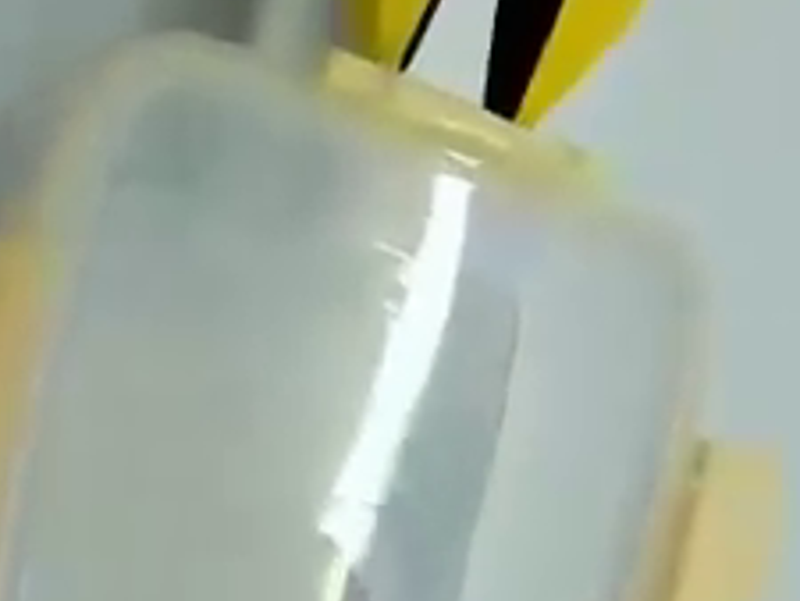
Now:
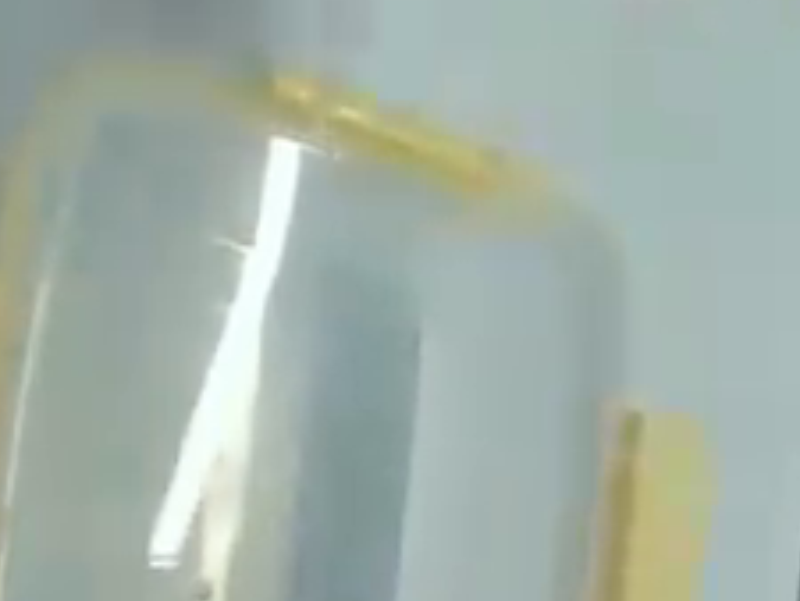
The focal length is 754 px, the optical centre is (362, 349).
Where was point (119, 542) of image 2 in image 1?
[140, 511]
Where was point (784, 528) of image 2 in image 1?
out of view
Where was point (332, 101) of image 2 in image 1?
[395, 93]
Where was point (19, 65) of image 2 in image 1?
[82, 47]
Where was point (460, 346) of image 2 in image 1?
[528, 349]
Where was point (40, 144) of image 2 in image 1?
[97, 122]
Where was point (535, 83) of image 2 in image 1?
[637, 77]
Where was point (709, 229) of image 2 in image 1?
out of view
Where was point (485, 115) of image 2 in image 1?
[577, 108]
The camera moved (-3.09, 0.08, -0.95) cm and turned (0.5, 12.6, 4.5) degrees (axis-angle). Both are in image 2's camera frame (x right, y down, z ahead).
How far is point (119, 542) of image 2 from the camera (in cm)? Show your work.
In image 1: (140, 511)
Lens distortion: too large to triangulate
Estimated depth ≈ 17.4 cm
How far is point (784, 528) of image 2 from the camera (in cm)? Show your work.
In image 1: out of view, so can't triangulate
Estimated depth ≈ 34.7 cm
